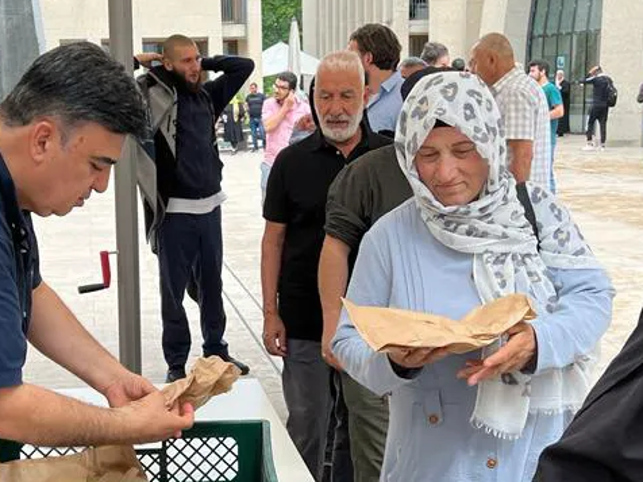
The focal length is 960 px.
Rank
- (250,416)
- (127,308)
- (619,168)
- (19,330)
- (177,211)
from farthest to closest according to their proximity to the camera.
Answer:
(619,168) → (177,211) → (127,308) → (250,416) → (19,330)

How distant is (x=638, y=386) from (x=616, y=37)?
940 inches

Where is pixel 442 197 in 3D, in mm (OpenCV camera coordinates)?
(292, -103, 2371)

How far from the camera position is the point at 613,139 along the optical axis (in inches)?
939

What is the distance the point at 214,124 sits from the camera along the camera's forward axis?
5.52 m

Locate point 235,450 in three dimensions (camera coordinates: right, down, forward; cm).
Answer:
(-20, 49, 220)

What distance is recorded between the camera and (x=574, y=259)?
2.48 metres

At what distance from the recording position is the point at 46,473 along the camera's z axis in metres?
1.96

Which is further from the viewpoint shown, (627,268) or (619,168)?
(619,168)

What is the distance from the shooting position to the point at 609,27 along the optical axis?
24066mm

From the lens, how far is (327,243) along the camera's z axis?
309 centimetres

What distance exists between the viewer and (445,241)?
7.71ft

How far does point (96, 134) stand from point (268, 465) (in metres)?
0.78

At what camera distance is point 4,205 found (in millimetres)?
1870

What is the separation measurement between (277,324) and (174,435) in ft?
6.09

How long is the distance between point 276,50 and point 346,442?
61.6 ft

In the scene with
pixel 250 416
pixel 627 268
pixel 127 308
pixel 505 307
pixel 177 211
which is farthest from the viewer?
pixel 627 268

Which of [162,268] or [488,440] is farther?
[162,268]

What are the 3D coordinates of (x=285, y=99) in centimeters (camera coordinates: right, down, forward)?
(-37, -143, 978)

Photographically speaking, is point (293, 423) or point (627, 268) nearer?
point (293, 423)

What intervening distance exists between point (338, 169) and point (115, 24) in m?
1.03

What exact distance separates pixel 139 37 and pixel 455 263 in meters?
36.0

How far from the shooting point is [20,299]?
193 centimetres
